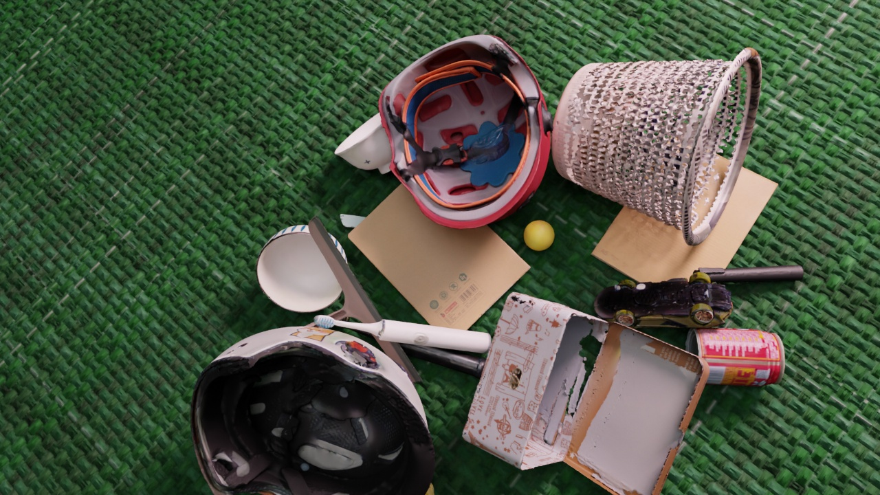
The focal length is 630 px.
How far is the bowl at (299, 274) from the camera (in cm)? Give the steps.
Edge pixels: (279, 230), (321, 310)
True size across the view ~ 11.9 cm
Size in the image = sqrt((321 - 279)**2 + (310 - 230)**2) = 90 px
Distance from the camera = focal length * true size / size in the image = 630 * 11.9 / 90 = 83.3 cm
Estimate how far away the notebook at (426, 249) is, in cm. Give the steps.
Edge pixels: (384, 198), (492, 305)
True size across the view ~ 20.3 cm
Size in the image = sqrt((492 - 384)**2 + (305 - 198)**2) = 152 px
Distance from the camera = focal length * true size / size in the image = 630 * 20.3 / 152 = 84.1 cm
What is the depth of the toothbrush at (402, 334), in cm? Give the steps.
Edge pixels: (314, 320), (490, 344)
True size across the view ~ 21.9 cm
Size in the image = sqrt((490 - 314)**2 + (344 - 320)**2) = 178 px
Distance from the camera = focal length * true size / size in the image = 630 * 21.9 / 178 = 77.5 cm
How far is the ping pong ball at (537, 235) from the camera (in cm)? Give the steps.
Edge pixels: (538, 219), (538, 251)
True size across the view ~ 4.2 cm
Size in the image = 251 - 219 = 32 px
Distance from the camera = focal length * true size / size in the image = 630 * 4.2 / 32 = 82.7 cm
